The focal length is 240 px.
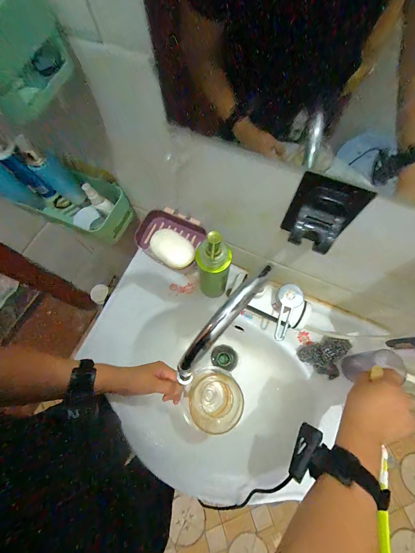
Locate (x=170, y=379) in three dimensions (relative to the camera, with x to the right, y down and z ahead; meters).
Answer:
(-0.064, 0.179, 0.412)

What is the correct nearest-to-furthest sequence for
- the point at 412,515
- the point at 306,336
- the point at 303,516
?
the point at 303,516, the point at 306,336, the point at 412,515

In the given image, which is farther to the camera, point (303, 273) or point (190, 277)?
point (190, 277)

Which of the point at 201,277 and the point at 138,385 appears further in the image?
the point at 201,277

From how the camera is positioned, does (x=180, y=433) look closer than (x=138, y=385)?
No

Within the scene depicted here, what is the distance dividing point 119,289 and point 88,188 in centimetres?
22.8

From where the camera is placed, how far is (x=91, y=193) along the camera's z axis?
0.428 metres

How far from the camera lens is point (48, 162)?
41.1cm

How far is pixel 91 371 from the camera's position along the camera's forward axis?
39.7 centimetres

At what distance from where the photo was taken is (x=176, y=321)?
55.7 centimetres

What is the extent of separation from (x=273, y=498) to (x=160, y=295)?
439 mm

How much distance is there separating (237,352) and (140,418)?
0.277 metres

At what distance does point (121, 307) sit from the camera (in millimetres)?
539

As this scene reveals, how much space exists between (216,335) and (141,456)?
368 mm

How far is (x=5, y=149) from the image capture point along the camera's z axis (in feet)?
1.311

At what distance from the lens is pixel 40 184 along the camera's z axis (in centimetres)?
49.0

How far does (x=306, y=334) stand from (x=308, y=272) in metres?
0.152

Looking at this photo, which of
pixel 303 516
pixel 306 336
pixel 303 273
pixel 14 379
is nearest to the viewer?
pixel 303 516

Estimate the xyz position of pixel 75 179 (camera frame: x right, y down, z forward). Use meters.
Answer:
(-0.258, -0.191, 0.462)

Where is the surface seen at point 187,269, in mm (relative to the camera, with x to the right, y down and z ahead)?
(-48, -17, 574)

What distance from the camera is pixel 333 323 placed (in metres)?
0.517

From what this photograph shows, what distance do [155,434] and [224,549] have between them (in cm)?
22.3

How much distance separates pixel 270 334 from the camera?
1.732 feet
